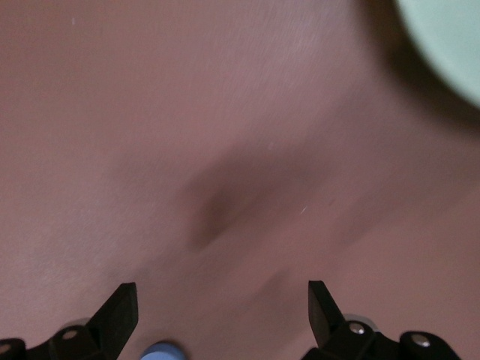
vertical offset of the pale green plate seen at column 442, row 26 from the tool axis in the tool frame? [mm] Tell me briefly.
It's 144 millimeters up in the gripper's frame.
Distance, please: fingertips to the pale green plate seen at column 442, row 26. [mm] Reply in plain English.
Straight-line range from the fingertips to the pale green plate: 188 millimeters.
